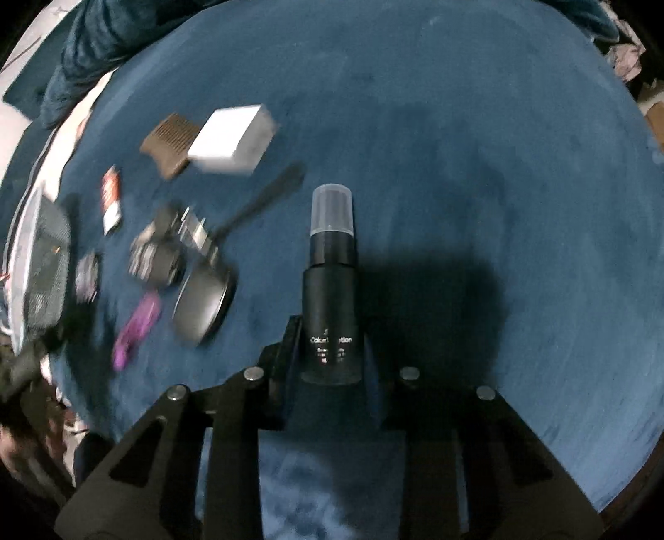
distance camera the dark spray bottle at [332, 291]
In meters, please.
The dark spray bottle at [332, 291] sits about 0.104m away.
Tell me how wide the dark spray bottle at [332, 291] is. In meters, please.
Maybe 0.024m.
